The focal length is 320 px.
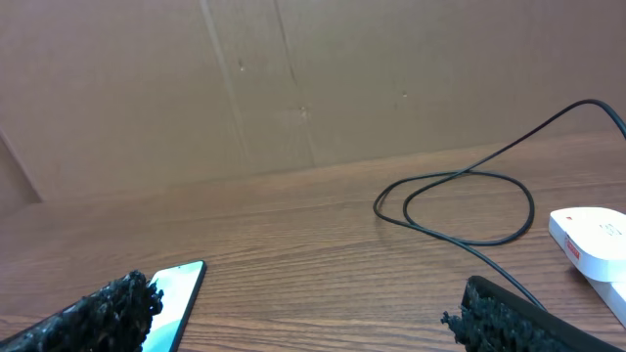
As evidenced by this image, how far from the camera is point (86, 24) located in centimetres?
64.3

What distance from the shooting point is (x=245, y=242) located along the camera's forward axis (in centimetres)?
46.7

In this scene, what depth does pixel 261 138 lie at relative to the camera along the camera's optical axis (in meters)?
0.657

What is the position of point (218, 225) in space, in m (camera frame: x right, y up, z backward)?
(-0.154, -0.086, -0.533)

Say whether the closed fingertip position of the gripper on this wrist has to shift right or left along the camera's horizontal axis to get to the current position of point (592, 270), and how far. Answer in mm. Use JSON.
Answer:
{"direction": "right", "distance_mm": 227}

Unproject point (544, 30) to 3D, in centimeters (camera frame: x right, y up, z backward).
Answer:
(35.4, 21.7, -47.4)

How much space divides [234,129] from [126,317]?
608 mm

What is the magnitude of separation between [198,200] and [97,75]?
14.25 inches

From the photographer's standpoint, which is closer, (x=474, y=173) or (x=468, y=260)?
(x=468, y=260)

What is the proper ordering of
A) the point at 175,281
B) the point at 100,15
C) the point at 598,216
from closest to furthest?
the point at 598,216 → the point at 175,281 → the point at 100,15

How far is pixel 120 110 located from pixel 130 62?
11.6 centimetres

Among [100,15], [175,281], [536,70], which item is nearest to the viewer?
[175,281]

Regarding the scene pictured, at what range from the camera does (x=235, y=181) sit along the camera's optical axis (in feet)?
2.250

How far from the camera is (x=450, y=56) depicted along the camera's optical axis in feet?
1.695

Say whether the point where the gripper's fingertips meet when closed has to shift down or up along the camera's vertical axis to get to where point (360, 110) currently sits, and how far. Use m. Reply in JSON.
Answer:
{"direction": "up", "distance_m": 0.154}

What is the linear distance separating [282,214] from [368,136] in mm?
226

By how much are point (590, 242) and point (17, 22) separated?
102.8 centimetres

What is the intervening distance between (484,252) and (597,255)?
0.098 metres

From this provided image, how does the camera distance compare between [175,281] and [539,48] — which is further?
[539,48]

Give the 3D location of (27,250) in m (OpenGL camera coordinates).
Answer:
(-0.570, -0.154, -0.635)

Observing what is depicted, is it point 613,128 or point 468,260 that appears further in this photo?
point 613,128

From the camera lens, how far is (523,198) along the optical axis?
15.61 inches

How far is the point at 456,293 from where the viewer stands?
29.8 centimetres

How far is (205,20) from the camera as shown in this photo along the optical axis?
1.922ft

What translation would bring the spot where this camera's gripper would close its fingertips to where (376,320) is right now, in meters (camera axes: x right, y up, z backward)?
(0.061, -0.101, -0.199)

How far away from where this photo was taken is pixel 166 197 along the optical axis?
2.324 ft

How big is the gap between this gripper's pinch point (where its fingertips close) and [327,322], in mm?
238
